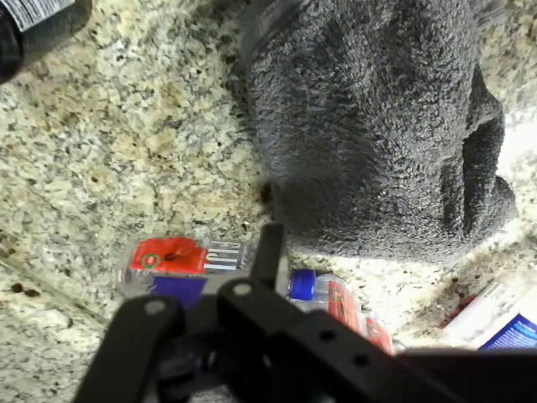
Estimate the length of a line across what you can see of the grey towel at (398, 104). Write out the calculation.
Actual span ≈ 17.5 cm
Endpoints: (254, 115), (494, 98)
Span in pixels = √((494 − 254)² + (115 − 98)²) = 241 px
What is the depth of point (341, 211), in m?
0.365
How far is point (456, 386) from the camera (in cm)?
8.7
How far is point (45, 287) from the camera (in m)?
0.407
